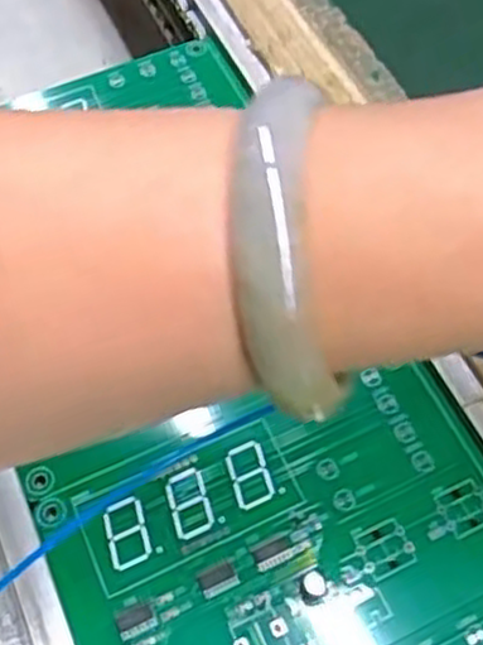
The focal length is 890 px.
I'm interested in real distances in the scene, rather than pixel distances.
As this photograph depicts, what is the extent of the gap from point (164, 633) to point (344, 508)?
0.194 feet

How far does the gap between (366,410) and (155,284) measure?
12.7cm

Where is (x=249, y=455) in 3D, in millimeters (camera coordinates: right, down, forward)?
(2, 38, 263)

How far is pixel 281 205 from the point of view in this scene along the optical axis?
15.0cm

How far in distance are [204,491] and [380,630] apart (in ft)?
0.196

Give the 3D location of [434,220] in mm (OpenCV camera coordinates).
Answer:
(34, -18, 156)

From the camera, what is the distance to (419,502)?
0.841 ft

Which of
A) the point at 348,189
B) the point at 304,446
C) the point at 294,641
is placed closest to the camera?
the point at 348,189

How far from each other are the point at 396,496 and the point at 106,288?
13.1cm

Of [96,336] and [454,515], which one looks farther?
[454,515]

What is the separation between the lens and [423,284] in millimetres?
156

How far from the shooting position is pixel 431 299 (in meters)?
0.158

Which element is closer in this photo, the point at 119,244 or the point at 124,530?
the point at 119,244

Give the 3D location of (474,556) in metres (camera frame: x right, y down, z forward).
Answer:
(0.064, 0.064, 0.250)

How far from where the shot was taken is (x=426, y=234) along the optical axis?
0.511 ft

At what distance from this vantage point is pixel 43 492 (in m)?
0.259

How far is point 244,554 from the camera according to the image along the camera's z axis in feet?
0.818

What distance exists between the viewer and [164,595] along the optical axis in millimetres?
245

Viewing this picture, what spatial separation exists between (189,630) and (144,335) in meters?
0.109

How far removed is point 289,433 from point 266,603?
4.8 cm

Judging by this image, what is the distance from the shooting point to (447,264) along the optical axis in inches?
6.11

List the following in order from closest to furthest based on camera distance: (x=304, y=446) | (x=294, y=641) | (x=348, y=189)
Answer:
(x=348, y=189) < (x=294, y=641) < (x=304, y=446)

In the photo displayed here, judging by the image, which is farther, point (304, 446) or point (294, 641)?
point (304, 446)
